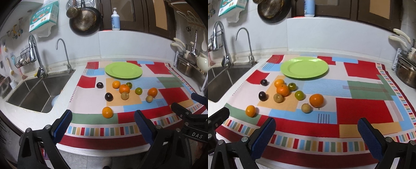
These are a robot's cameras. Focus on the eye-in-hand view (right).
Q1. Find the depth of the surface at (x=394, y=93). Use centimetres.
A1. 32.2 cm

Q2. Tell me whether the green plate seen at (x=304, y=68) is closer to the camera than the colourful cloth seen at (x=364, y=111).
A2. no

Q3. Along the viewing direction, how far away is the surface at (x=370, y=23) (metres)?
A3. 0.465 m

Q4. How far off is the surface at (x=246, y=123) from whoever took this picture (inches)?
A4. 8.4 in

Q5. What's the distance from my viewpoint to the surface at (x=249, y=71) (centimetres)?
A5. 46.3 cm

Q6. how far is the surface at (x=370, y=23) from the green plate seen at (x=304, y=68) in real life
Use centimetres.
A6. 50.4 cm

